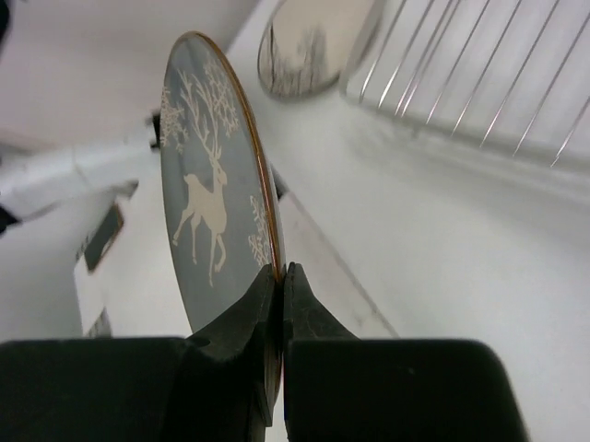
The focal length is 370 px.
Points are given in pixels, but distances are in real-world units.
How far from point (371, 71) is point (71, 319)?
969 millimetres

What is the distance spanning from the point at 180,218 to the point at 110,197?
69.5 centimetres

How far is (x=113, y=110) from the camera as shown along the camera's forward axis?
2.271ft

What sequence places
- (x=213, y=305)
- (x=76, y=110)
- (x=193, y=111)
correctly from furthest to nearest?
(x=76, y=110), (x=213, y=305), (x=193, y=111)

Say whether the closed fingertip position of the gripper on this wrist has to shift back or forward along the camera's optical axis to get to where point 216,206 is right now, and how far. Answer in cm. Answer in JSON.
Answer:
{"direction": "forward", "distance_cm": 5.0}

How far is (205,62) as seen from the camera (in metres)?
0.170

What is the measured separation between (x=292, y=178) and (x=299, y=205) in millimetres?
44

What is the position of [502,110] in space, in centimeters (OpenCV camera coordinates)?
(19.1, -10.6, 33.5)

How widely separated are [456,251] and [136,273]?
0.591 metres

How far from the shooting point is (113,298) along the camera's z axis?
74.5cm

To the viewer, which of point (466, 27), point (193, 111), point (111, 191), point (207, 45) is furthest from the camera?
point (111, 191)

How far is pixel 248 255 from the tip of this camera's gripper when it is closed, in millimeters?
30

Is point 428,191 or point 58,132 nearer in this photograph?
point 428,191

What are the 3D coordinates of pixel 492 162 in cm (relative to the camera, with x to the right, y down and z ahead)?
(18.2, -5.7, 33.6)

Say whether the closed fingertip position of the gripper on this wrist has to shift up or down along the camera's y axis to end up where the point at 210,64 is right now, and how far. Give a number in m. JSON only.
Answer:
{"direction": "up", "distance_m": 0.091}

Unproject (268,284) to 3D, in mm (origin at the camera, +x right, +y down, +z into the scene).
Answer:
(-9, 19, 115)

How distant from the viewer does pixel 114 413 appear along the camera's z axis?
0.030 metres

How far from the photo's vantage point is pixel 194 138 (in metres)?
0.207

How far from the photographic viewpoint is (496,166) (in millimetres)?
334

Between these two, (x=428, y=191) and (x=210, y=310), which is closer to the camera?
(x=210, y=310)

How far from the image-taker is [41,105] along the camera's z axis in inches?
24.68

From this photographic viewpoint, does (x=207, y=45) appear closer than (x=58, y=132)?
Yes

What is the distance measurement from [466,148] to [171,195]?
0.277 metres

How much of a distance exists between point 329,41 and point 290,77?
0.073 m

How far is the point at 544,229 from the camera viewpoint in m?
0.301

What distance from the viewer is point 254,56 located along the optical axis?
0.615 m

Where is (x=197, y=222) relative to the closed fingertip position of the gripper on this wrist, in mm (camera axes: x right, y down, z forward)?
(-56, -20, 77)
